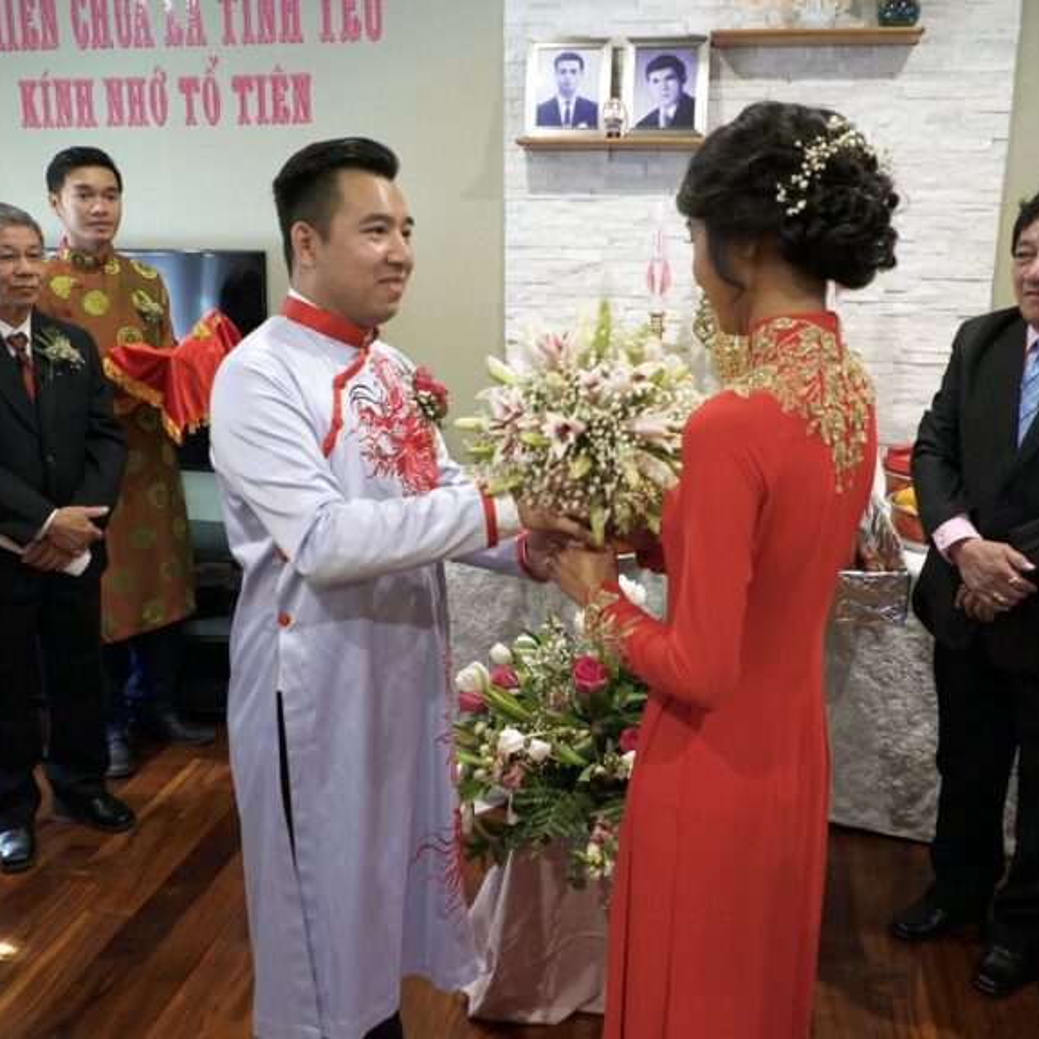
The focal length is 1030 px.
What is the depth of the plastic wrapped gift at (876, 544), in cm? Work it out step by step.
Opposite edges: (874, 504), (868, 625)
Physical size ≈ 34.5 cm
Size in the image = √((874 - 868)² + (625 - 504)²) = 121 px
Depth = focal length · physical size / size in the image = 1030 · 34.5 / 121 = 293.7 cm
